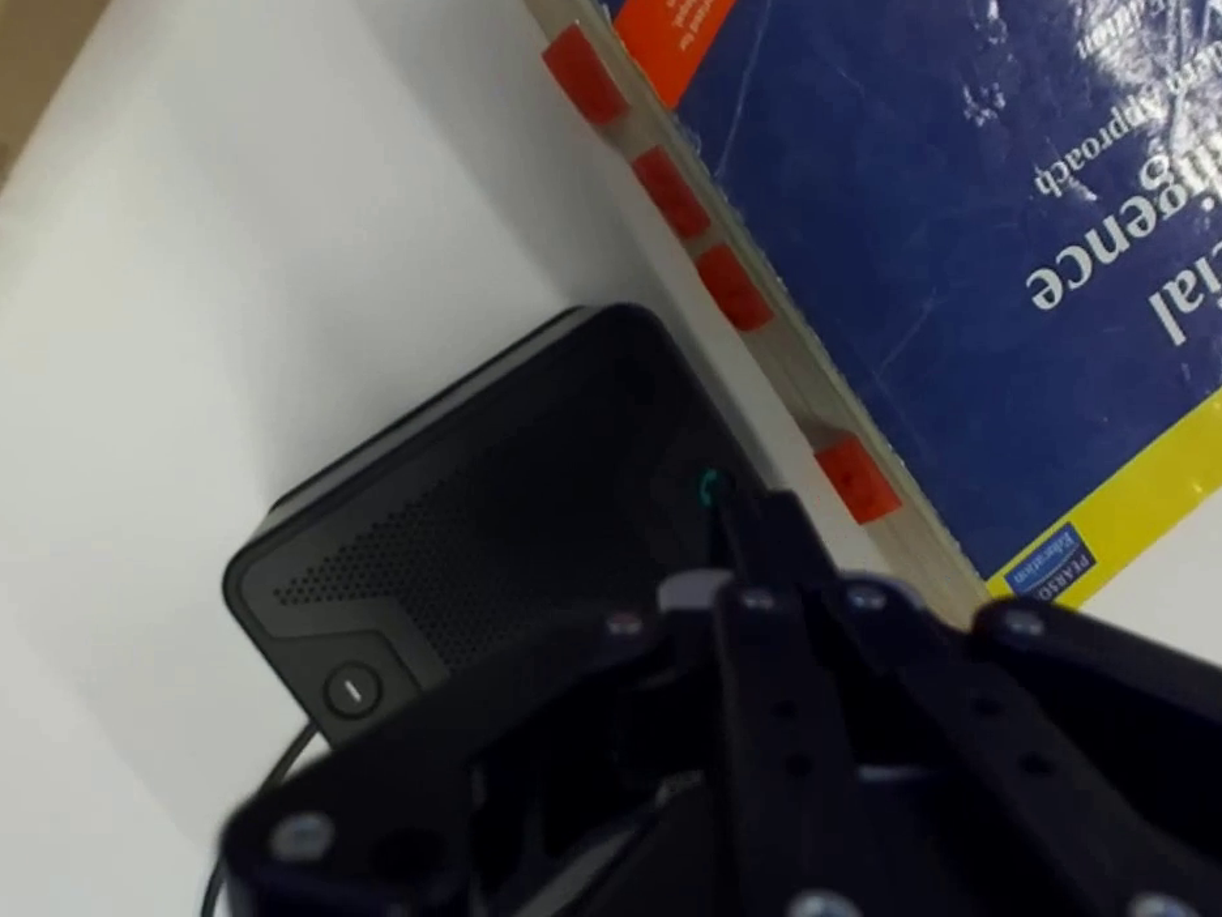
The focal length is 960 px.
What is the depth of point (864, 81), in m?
0.254
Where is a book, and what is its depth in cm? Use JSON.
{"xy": [910, 238], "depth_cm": 26.0}
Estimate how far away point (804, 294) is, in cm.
25.7
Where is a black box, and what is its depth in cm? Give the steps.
Location: (520, 500)
Endpoints: (275, 674), (705, 392)
Apparent size = sqrt((705 - 275)**2 + (674 - 392)**2) = 514 px
Real size ~ 12.0 cm
Distance = focal length * real size / apparent size = 960 * 12.0 / 514 = 22.4 cm
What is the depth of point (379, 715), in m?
0.223
